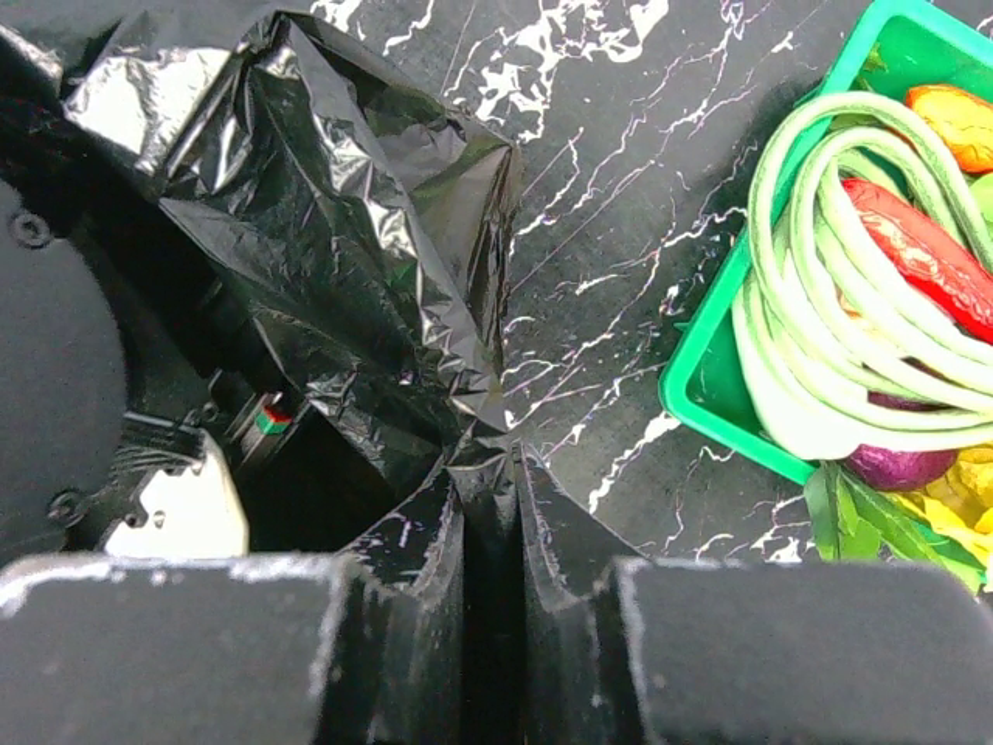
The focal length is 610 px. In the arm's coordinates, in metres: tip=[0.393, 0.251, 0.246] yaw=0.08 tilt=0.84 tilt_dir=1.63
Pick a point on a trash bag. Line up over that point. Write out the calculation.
Trash bag: pixel (349, 202)
Where the gripper would land: (495, 458)
Error right in the picture ~ -0.021 m
Error up in the picture ~ 0.047 m
Picture right, in the arm's axes = (cos(yaw), sin(yaw)) = (cos(0.08), sin(0.08)) = (0.997, 0.080)
Picture up, in the arm's axes = (-sin(yaw), cos(yaw)) = (-0.080, 0.997)
Move = error right * picture right + error up * picture up = -0.021 * (0.997, 0.080) + 0.047 * (-0.080, 0.997) = (-0.025, 0.045) m
Goal = tip + move = (0.393, 0.251) + (-0.025, 0.045) = (0.368, 0.296) m
Length of the move = sqrt((-0.025)**2 + 0.045**2) = 0.051 m
Lined up to begin with (within 0.02 m)? 0.051 >= 0.02, so no
